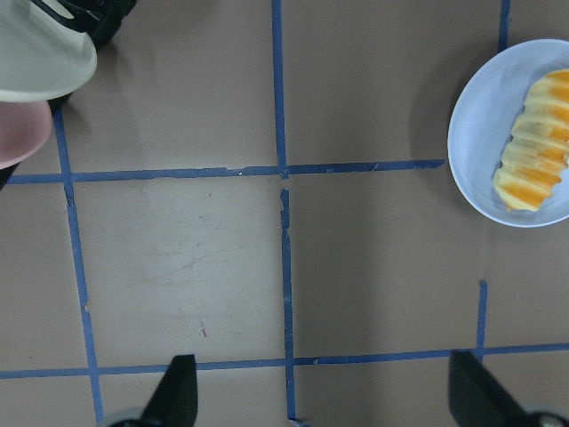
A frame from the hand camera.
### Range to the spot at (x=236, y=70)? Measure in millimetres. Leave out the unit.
440

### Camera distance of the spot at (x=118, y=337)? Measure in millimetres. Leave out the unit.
509

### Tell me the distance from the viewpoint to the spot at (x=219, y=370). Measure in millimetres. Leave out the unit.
525

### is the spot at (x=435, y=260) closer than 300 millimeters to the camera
no

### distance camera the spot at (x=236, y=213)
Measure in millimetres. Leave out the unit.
479

